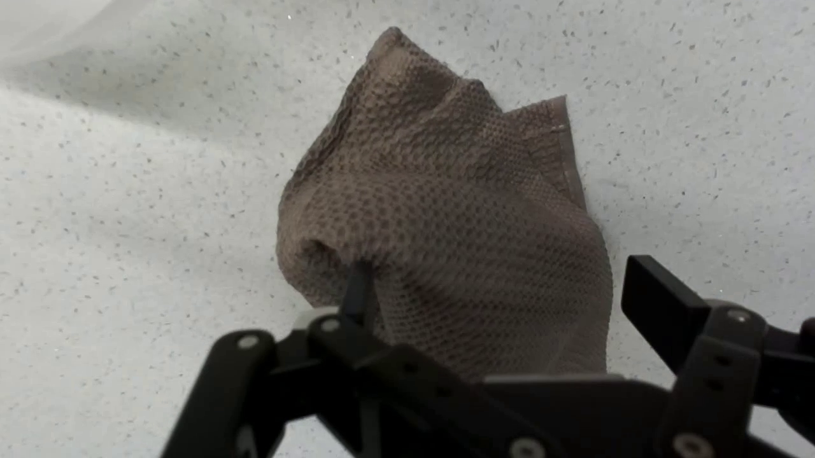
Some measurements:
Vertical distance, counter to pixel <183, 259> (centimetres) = 0.0
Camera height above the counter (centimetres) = 24.4
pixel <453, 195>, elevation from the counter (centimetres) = 5.5
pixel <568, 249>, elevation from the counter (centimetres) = 4.0
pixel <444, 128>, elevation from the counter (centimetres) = 1.8
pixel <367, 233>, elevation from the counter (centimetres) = 8.4
